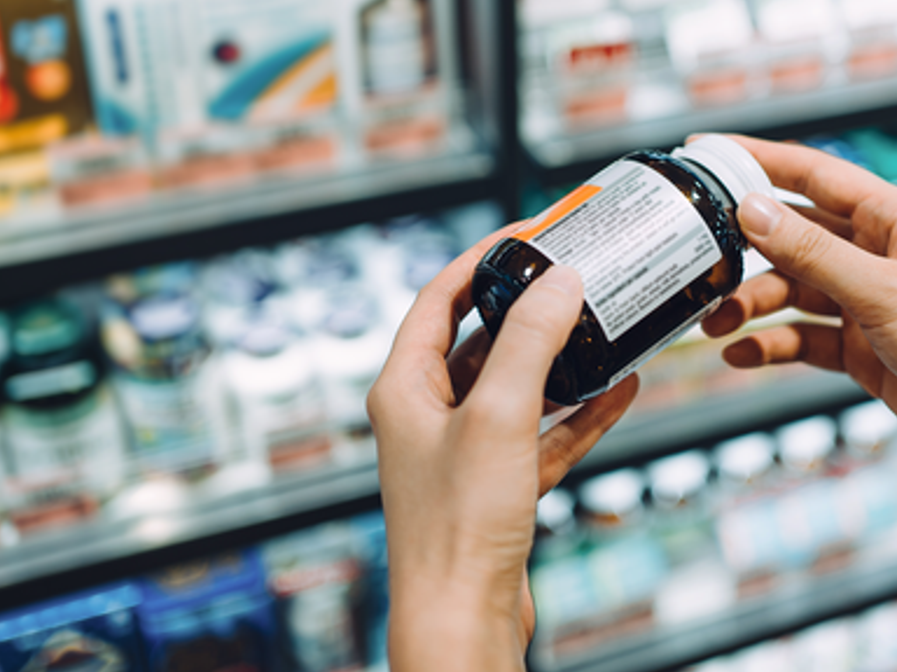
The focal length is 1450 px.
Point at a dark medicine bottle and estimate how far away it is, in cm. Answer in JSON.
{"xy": [631, 257], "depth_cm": 45.4}
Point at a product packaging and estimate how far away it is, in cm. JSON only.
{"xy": [120, 8], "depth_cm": 64.9}
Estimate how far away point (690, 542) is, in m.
0.90
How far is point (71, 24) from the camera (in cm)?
64.7
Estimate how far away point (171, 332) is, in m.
0.70
